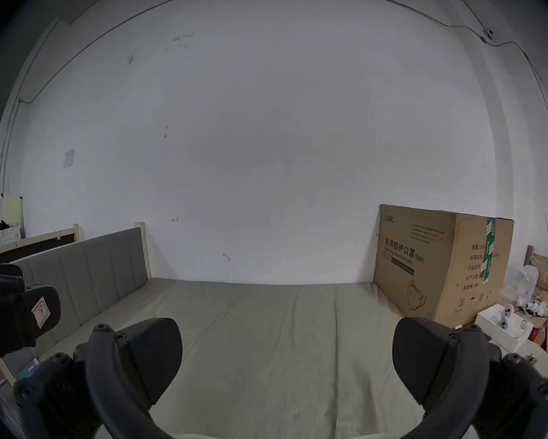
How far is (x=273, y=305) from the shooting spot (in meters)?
0.859

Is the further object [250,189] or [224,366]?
[250,189]

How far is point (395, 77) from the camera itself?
0.917m

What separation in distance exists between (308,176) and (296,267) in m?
0.528

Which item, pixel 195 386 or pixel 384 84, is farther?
pixel 384 84

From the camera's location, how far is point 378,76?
932mm

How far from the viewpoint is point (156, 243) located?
44.54 inches

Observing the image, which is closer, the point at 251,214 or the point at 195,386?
the point at 195,386

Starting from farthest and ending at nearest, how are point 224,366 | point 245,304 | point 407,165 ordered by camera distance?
point 407,165, point 245,304, point 224,366

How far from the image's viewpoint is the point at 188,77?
3.322 ft

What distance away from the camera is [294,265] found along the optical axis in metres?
1.099

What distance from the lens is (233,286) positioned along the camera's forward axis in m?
1.073

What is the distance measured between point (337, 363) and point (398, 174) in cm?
106.6

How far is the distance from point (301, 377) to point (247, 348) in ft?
0.720

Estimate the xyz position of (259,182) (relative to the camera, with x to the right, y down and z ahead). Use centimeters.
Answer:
(-8.2, -20.6, 106.5)

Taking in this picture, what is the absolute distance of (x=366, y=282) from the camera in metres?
1.085

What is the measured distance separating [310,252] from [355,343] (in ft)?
1.959

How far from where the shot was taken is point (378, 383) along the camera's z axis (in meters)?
0.357

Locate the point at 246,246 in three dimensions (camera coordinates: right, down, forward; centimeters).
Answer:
(-15.8, 15.5, 110.4)

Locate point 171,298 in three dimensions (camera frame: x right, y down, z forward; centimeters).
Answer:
(-55.2, 40.9, 87.9)

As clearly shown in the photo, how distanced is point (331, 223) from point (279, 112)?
0.704 m

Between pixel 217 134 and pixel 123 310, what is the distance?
1078 mm

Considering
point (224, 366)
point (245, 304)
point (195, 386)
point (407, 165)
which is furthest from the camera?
point (407, 165)
